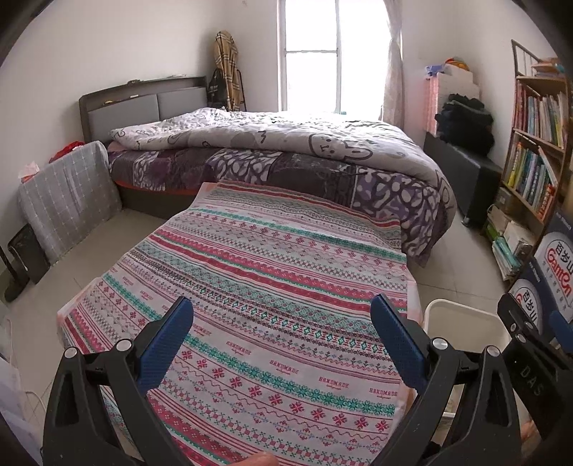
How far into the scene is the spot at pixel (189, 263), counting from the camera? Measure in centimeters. 43.0 cm
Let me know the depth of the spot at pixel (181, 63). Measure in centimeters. 163.9 cm
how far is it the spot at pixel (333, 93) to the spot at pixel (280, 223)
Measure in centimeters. 245.3 cm
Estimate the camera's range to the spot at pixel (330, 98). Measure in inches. 88.0 in
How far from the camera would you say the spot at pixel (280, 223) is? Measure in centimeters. 52.4 cm
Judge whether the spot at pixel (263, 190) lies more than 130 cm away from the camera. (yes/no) no
